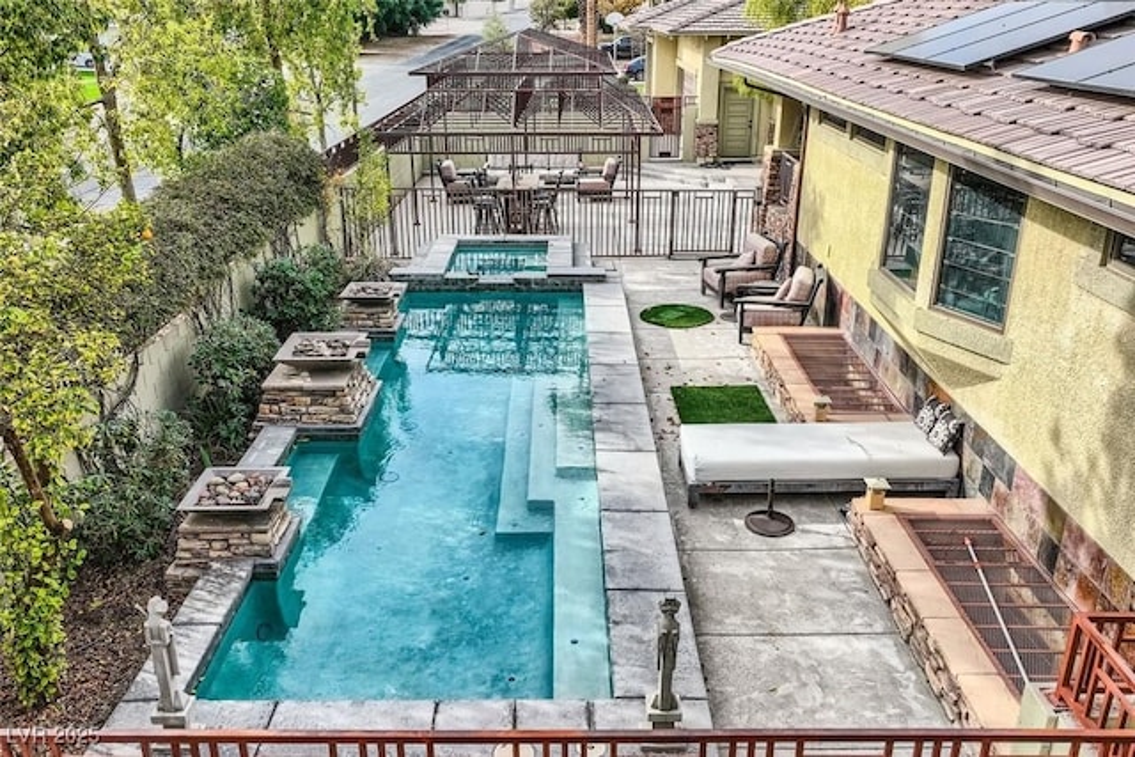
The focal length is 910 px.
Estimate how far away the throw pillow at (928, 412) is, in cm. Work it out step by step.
Opposite edges: (936, 396), (920, 430)
Real size ≈ 38.2 cm
Size in the image = √((936 - 920)² + (430 - 396)²) = 38 px
Depth = focal length × real size / size in the image = 910 × 38.2 / 38 = 914.8 cm
